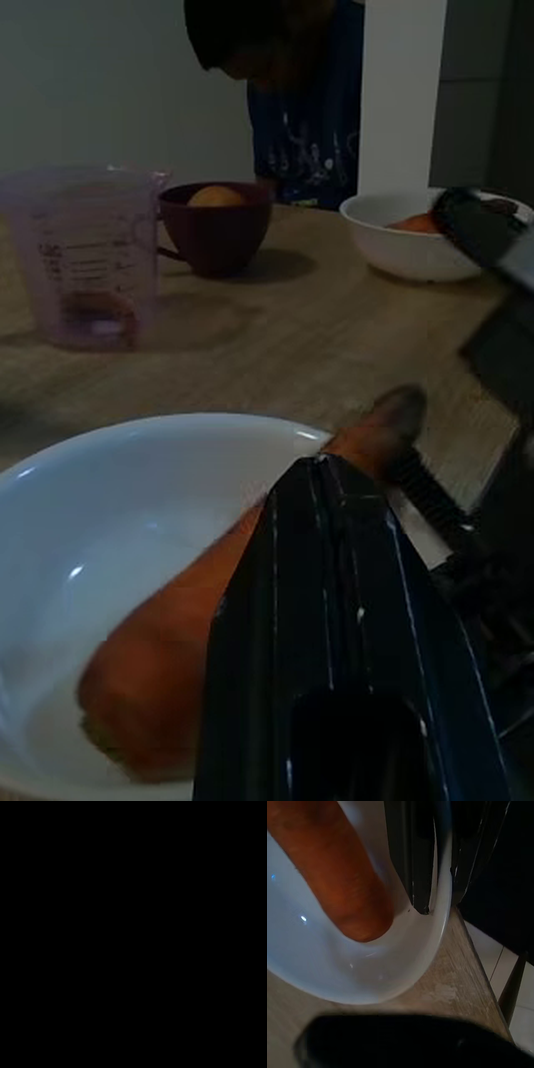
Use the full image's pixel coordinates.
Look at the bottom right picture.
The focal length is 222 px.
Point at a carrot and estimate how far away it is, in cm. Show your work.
Position in the image: (341, 873)
Edges: (302, 876), (358, 836)
Size in the image = √((358 − 302)² + (876 − 836)²) = 69 px
Actual size ≈ 3.8 cm
Distance = focal length × actual size ÷ size in the image = 222 × 3.8 ÷ 69 = 12.2 cm
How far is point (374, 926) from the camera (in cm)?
13.6
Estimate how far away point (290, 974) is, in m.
0.14
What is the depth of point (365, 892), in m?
0.12
